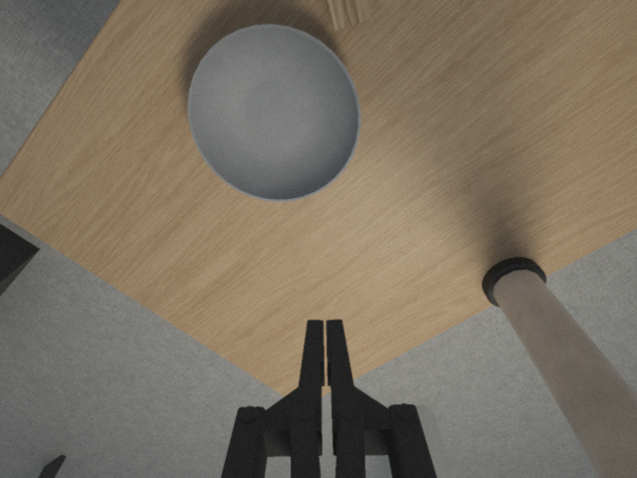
Where along the depth axis is point (84, 294), counting from the camera in m? Number only.
1.47
Give me the depth of the bowl @ (274, 113). I need it in m. Number only.
0.42
Could you work out the distance between the bowl @ (274, 113) and point (526, 418) in m? Number only.
2.24
